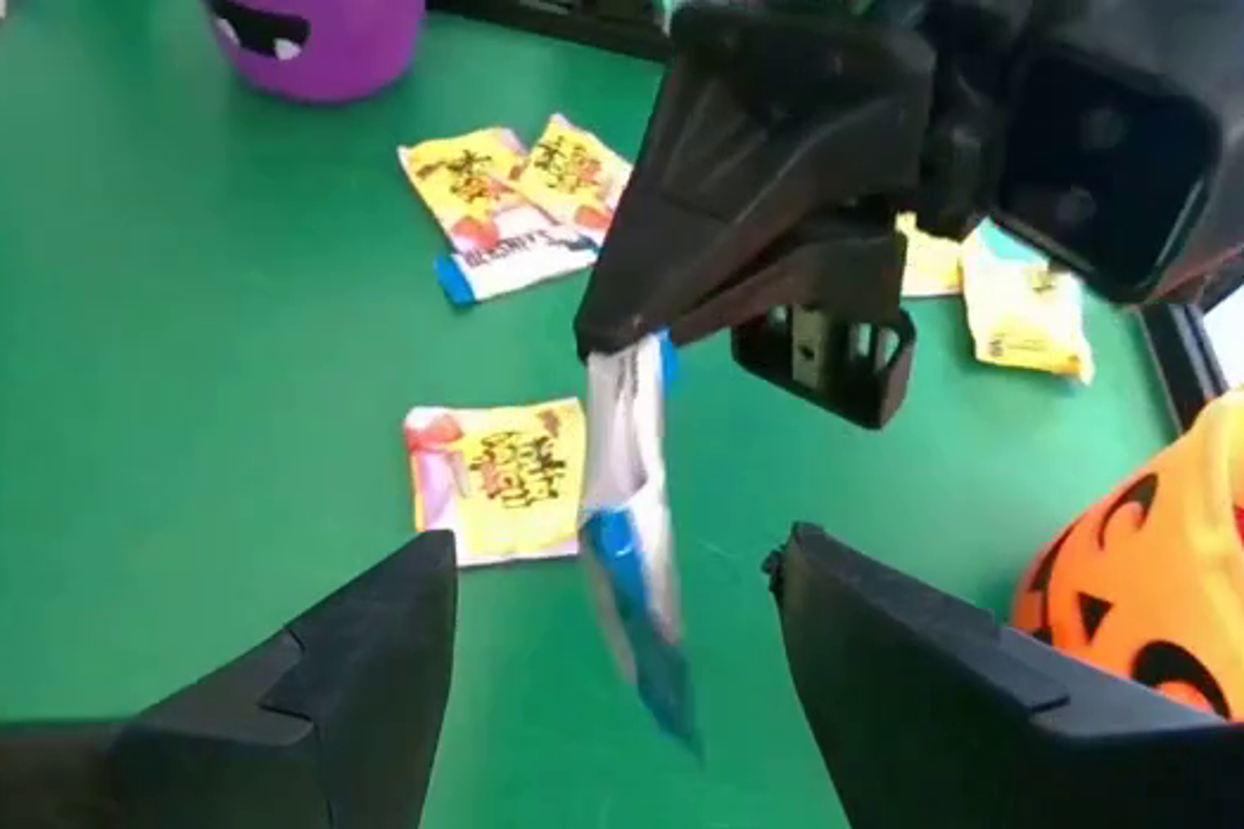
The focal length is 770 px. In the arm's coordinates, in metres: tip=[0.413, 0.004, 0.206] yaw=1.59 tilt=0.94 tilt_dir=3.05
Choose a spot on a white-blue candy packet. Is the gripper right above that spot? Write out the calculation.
White-blue candy packet: pixel (625, 509)
Going straight down, the gripper lands at: (493, 782)
Offset right in the picture ≈ 0.005 m
Offset up in the picture ≈ 0.019 m
Picture right, in the arm's axes = (cos(yaw), sin(yaw)) = (cos(1.59), sin(1.59)) = (-0.019, 1.000)
Picture up, in the arm's axes = (-sin(yaw), cos(yaw)) = (-1.000, -0.019)
Move = offset right · picture right + offset up · picture up = 0.005 · (-0.019, 1.000) + 0.019 · (-1.000, -0.019) = (-0.019, 0.005) m
New position = tip + move = (0.413, 0.004) + (-0.019, 0.005) = (0.394, 0.009) m
Length of the move = √((-0.019)² + 0.005²) = 0.01965 m
Lined up (within 0.02 m)? 0.01965 < 0.02, so yes
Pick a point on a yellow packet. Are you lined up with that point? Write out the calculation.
Yellow packet: pixel (499, 459)
Going straight down, the gripper lands at: (493, 782)
Offset right in the picture ≈ -0.004 m
Offset up in the picture ≈ 0.131 m
Picture right, in the arm's axes = (cos(yaw), sin(yaw)) = (cos(1.59), sin(1.59)) = (-0.019, 1.000)
Picture up, in the arm's axes = (-sin(yaw), cos(yaw)) = (-1.000, -0.019)
Move = offset right · picture right + offset up · picture up = -0.004 · (-0.019, 1.000) + 0.131 · (-1.000, -0.019) = (-0.131, -0.006) m
New position = tip + move = (0.413, 0.004) + (-0.131, -0.006) = (0.282, -0.002) m
Length of the move = √((-0.131)² + (-0.006)²) = 0.131 m
Lined up (within 0.02 m)? 0.131 ≥ 0.02, so no
